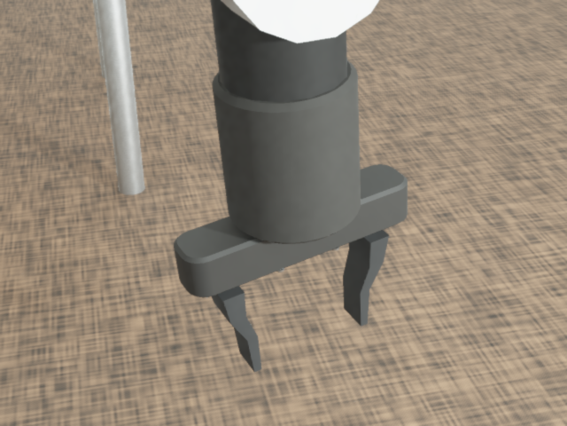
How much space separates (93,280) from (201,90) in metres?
0.486

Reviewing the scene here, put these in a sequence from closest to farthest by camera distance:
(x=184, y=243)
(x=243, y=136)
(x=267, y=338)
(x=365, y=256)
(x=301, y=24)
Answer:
(x=301, y=24)
(x=243, y=136)
(x=184, y=243)
(x=365, y=256)
(x=267, y=338)

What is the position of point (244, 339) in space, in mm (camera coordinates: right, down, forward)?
(-21, 70, 483)

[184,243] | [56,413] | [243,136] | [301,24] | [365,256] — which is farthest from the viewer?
[56,413]

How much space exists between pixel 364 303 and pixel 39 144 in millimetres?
665

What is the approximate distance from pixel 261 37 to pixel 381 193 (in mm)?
129

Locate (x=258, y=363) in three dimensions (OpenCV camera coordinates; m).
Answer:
(-0.014, 0.084, 0.492)

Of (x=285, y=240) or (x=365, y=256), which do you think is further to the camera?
(x=365, y=256)

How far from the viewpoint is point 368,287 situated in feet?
1.662

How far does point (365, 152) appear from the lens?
1025 millimetres

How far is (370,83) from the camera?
1227 mm

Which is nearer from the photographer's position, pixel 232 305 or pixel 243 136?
pixel 243 136

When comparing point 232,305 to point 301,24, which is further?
point 232,305

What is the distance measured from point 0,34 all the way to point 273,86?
3.957 ft

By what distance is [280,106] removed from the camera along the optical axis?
1.289ft

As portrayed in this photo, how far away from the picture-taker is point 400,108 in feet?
3.750

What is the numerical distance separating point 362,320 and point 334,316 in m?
0.218

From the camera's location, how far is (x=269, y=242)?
44.7 centimetres

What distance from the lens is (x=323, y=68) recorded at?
393 millimetres

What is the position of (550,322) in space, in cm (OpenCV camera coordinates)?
(22.0, 9.0, 72.1)

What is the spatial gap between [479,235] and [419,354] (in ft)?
0.665

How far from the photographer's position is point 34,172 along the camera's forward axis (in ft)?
3.260

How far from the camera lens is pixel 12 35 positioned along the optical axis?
4.799 ft
